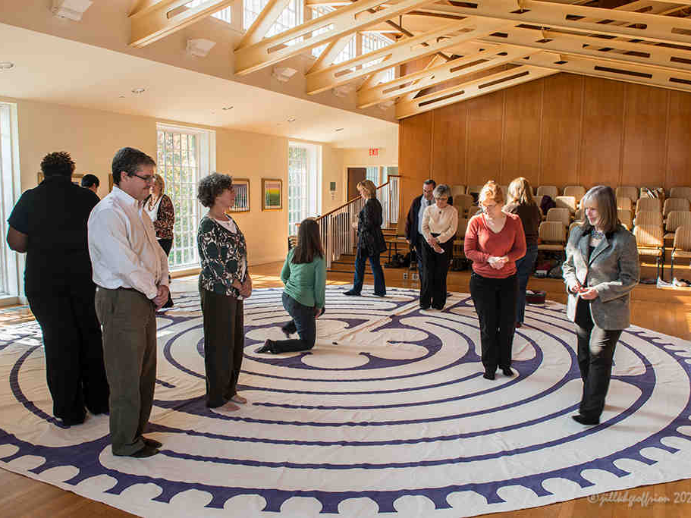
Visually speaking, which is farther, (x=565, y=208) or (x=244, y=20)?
(x=565, y=208)

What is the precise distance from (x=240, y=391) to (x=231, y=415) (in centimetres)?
48

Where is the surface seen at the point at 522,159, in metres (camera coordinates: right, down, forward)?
(4.02, -2.26, 13.65)

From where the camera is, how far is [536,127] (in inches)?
529

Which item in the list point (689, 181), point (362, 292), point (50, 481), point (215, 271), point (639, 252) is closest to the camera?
point (50, 481)

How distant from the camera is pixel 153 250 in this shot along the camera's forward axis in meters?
3.23

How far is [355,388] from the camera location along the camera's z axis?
14.9ft

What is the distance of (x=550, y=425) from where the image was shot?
12.7ft

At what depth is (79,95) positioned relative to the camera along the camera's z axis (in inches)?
309

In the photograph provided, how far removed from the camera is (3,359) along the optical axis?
5.13 meters

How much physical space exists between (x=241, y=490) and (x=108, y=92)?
21.8ft

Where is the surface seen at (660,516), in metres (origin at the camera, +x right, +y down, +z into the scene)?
(1.49, 1.22, 2.84)

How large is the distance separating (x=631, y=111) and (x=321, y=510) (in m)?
12.4

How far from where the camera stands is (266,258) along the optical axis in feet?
43.1

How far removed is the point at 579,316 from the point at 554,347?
2.13 meters

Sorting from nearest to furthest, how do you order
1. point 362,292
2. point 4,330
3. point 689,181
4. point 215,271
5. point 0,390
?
point 215,271 → point 0,390 → point 4,330 → point 362,292 → point 689,181

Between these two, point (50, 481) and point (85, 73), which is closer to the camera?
point (50, 481)

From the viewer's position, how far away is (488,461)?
3338 millimetres

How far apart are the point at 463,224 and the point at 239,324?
817 cm

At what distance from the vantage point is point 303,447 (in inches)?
137

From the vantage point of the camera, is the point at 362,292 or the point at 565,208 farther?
the point at 565,208

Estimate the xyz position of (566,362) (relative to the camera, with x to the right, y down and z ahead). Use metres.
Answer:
(1.94, 0.91, 5.26)

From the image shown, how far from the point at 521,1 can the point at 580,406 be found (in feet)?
20.6
